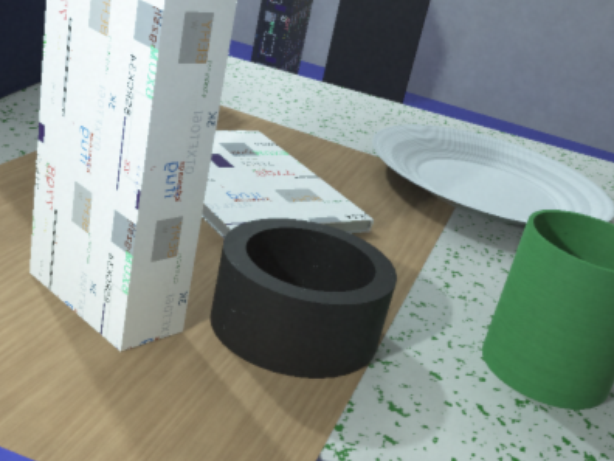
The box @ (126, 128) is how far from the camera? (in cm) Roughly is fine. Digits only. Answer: 38
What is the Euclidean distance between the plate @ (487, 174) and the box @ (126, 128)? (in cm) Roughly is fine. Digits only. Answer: 51
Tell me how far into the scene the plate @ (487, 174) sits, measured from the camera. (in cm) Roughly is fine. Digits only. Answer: 82
